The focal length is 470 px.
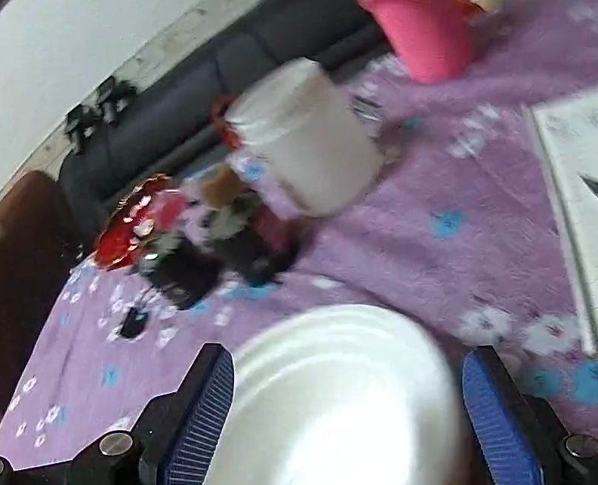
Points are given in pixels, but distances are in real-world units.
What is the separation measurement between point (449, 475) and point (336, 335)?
91 millimetres

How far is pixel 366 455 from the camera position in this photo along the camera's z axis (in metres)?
0.20

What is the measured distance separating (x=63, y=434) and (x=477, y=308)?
0.41 meters

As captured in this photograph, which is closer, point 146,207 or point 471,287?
point 471,287

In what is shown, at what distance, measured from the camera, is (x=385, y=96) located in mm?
482

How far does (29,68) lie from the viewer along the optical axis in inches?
61.85

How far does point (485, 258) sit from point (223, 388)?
0.18 metres

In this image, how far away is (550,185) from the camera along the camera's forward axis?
9.92 inches

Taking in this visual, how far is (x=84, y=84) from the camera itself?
5.342 feet

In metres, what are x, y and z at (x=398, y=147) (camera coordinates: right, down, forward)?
(0.086, -0.084, 0.396)

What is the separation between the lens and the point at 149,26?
59.52 inches

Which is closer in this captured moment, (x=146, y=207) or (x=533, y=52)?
(x=533, y=52)

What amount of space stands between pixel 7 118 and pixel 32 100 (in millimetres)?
173

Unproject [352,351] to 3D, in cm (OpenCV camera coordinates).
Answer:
(2.2, 4.7, 19.5)

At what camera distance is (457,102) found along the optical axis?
1.266 ft

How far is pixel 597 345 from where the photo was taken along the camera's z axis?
168mm

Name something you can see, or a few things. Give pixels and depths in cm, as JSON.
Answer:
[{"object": "white bowls", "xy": [324, 465], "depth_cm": 21.1}]

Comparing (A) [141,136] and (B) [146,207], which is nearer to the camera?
(B) [146,207]
